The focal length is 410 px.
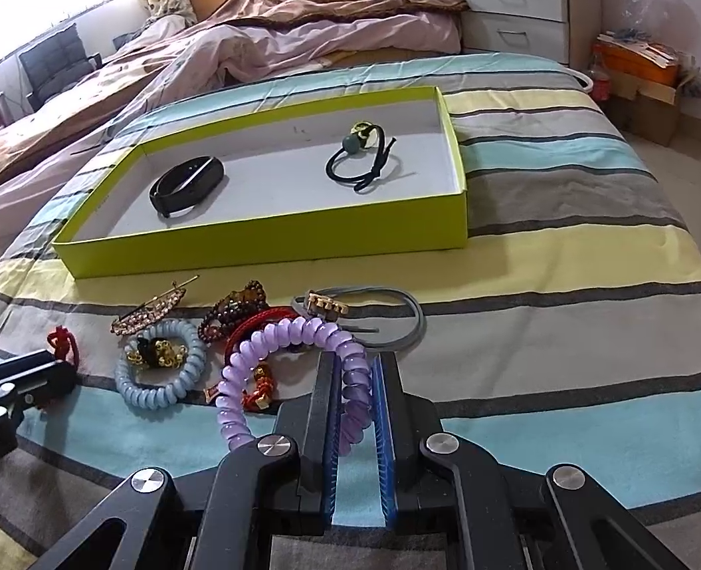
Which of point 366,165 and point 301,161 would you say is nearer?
point 366,165

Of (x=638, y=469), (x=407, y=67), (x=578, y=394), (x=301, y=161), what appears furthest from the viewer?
(x=407, y=67)

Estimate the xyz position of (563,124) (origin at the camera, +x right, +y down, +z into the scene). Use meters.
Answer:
(0.168, -0.124, 0.273)

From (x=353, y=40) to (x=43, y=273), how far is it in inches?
38.53

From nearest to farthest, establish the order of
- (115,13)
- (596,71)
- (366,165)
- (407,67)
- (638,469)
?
(638,469) < (366,165) < (407,67) < (596,71) < (115,13)

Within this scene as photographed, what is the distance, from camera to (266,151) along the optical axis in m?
0.32

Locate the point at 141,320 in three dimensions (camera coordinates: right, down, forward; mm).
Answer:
(-114, 21, 204)

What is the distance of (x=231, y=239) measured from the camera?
211 millimetres

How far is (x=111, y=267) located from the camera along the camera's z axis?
0.793 feet

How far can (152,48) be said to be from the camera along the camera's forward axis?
167.5cm

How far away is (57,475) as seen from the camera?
14.7 cm

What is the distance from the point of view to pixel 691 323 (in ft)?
0.46

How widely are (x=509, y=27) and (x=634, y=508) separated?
1.32 meters

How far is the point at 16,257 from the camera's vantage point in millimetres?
299

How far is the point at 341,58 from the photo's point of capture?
97.1cm

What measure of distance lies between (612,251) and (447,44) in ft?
3.92

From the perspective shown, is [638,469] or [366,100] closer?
[638,469]

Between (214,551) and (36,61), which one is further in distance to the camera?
(36,61)

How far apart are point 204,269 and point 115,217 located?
140 mm

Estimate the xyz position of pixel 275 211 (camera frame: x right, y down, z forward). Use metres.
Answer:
(-0.048, -0.046, 0.256)

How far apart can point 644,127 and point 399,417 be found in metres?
1.51

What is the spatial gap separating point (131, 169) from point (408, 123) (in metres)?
0.25

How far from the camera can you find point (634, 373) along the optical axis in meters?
0.14
